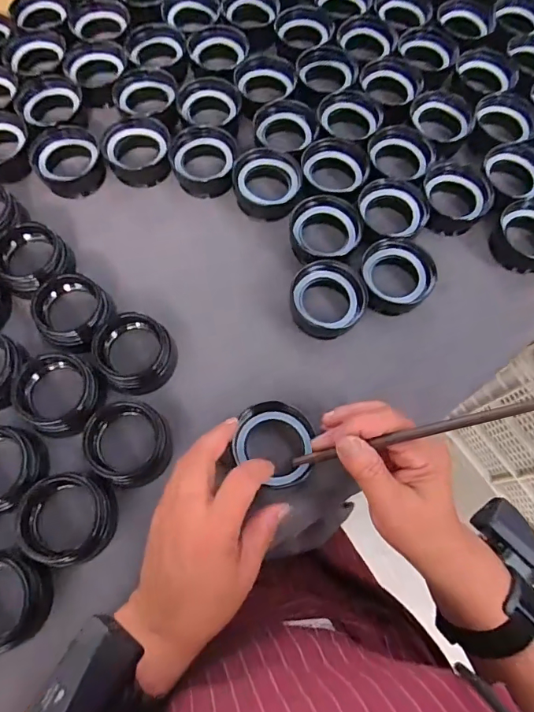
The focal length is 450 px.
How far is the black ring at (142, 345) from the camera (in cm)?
39.6
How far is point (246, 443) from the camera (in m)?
0.345
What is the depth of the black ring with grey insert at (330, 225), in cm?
45.0
